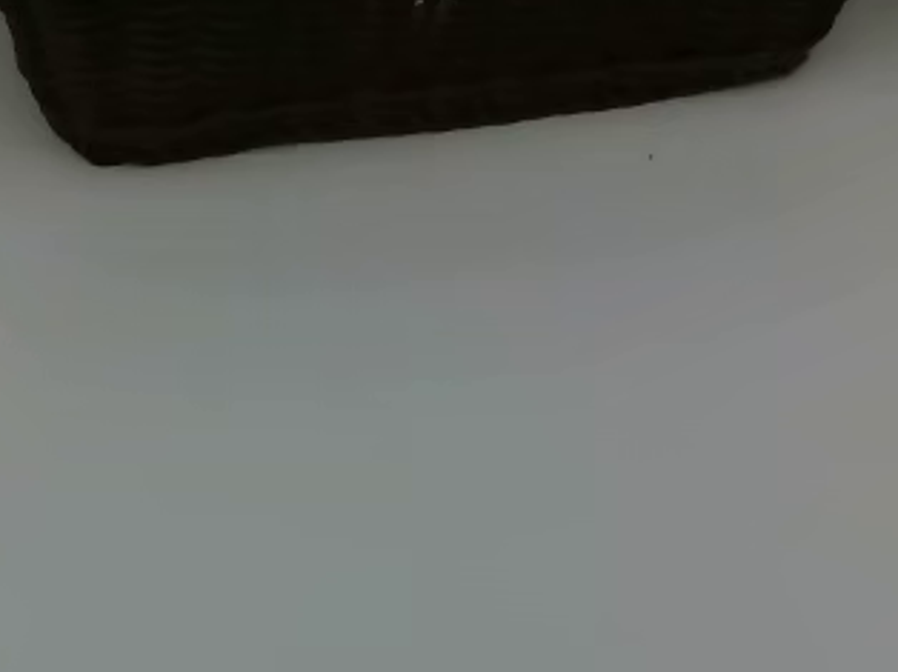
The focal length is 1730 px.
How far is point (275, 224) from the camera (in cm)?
51.7
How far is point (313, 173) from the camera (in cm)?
52.9
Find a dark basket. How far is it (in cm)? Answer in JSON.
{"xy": [175, 35], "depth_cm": 48.1}
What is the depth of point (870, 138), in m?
0.541
